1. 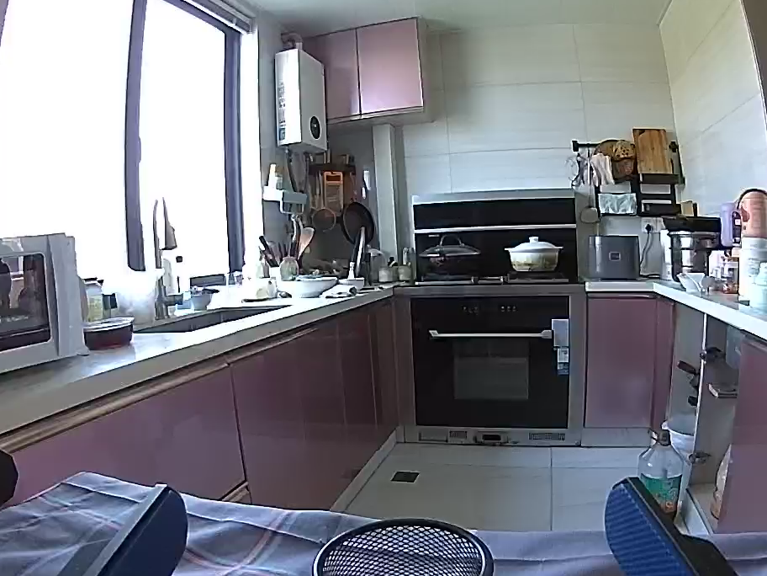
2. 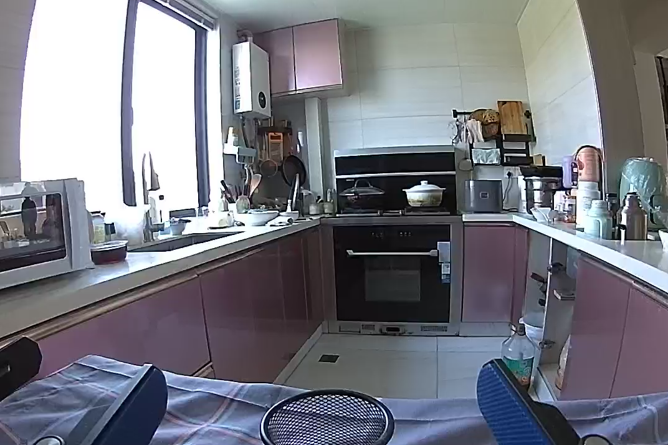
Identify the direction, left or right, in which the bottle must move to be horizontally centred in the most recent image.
left

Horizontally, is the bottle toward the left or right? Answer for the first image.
right

